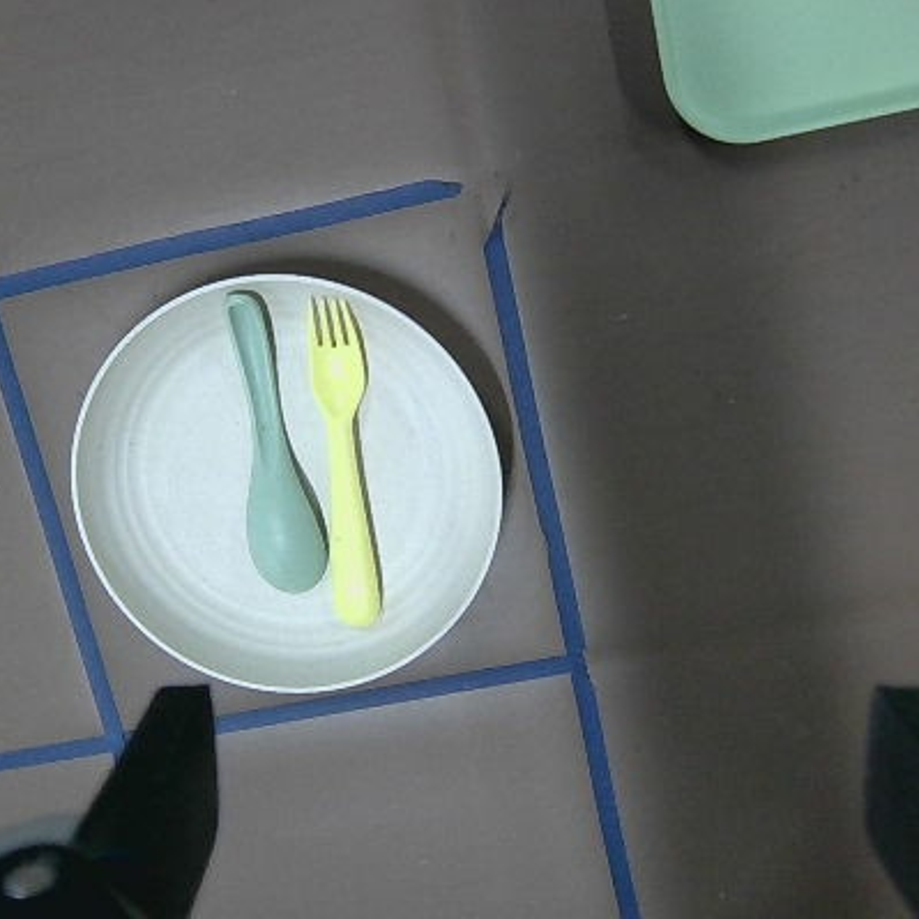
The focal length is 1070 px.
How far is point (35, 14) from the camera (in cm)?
47.7
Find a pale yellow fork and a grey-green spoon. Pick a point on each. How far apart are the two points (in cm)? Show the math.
Pale yellow fork: pixel (339, 365), depth ≈ 49.1 cm
Grey-green spoon: pixel (282, 528), depth ≈ 50.8 cm
Difference across the image ≈ 8.3 cm
Depth difference = 50.8 − 49.1 = 1.7 cm
Straight-line distance = √(difference across the image² + depth difference²) = √(8.3² + 1.7²) = 8.5 cm
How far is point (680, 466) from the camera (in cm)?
50.3
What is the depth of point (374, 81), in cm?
47.5
